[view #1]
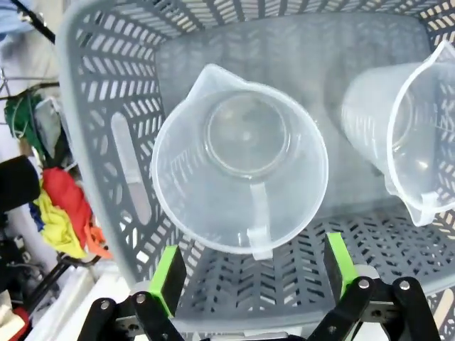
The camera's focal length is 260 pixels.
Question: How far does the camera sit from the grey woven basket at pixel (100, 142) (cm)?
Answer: ~14.6 centimetres

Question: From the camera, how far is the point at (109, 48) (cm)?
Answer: ~14.9 centimetres

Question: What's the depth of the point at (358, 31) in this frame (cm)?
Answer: ~19.3 centimetres

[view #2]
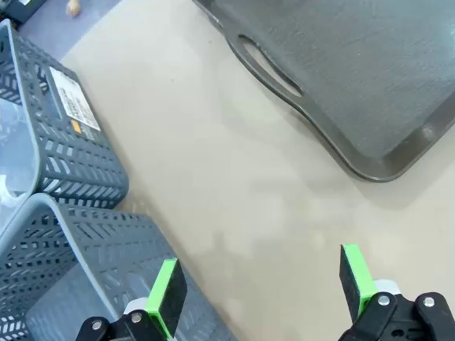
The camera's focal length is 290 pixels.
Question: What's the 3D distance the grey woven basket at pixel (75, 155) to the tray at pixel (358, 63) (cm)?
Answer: ~26.1 centimetres

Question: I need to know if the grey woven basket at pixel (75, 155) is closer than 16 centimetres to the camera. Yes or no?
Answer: no

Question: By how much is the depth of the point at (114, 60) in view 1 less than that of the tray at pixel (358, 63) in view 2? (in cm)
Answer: 7.4 centimetres

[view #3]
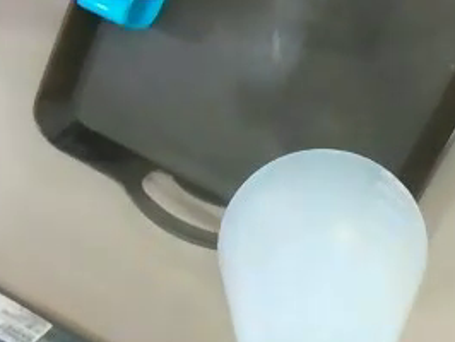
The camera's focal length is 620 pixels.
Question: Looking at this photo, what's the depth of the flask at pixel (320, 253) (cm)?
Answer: ~18.1 centimetres

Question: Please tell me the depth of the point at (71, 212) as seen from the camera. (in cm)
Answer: ~51.4 centimetres

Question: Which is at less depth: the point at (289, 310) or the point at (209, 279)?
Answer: the point at (289, 310)

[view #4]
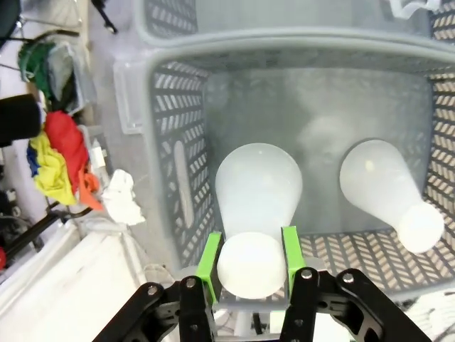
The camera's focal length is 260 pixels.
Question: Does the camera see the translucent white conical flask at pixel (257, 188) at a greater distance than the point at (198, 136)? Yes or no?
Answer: no

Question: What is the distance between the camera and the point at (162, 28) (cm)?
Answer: ~17.5 centimetres

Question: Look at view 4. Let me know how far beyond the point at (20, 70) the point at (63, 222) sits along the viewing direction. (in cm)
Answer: ~47.9 centimetres

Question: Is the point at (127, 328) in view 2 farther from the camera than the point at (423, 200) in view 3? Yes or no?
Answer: no

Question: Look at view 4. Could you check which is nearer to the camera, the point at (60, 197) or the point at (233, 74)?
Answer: the point at (233, 74)

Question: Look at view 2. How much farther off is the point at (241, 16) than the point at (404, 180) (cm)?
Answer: ~5.4 centimetres

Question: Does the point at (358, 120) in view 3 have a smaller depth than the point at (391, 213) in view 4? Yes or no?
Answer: no

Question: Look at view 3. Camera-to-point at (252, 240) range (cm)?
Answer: ~20.0 centimetres

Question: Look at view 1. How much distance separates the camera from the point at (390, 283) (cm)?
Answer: ~15.2 centimetres

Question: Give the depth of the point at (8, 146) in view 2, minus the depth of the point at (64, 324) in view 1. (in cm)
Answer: -88.9 centimetres

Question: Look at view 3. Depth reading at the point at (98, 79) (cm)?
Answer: ~47.6 centimetres

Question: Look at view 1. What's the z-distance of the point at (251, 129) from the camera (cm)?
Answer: ~23.1 centimetres

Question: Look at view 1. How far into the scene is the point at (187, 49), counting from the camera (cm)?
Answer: ~21.9 centimetres

